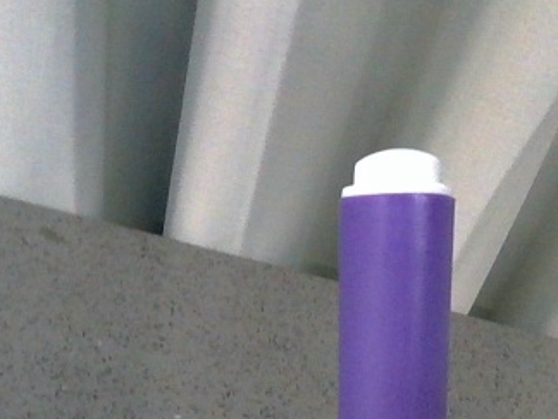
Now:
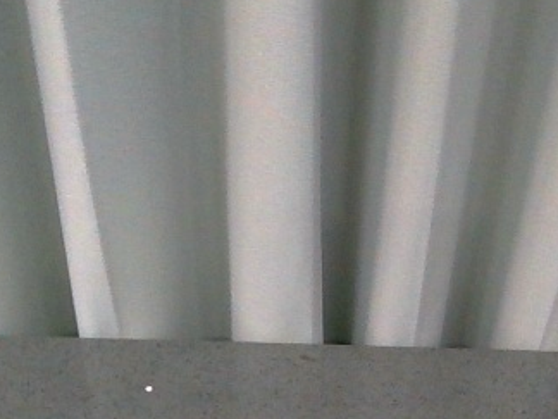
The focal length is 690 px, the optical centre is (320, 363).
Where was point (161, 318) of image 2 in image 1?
out of view
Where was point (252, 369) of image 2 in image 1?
out of view
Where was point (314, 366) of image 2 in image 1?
[55, 250]
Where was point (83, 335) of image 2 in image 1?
out of view
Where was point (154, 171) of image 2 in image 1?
out of view
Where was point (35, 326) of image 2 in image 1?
out of view
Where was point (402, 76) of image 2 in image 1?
out of view
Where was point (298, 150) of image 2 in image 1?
out of view
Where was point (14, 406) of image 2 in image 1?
out of view
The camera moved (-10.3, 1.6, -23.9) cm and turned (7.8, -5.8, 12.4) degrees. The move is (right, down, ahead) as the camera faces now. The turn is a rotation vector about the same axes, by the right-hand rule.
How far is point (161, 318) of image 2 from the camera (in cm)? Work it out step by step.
Match in image 1: out of view, so can't triangulate
Depth by eye: about 65.0 cm
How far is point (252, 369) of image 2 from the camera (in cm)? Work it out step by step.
Match in image 1: out of view, so can't triangulate
Depth by eye: about 61.1 cm
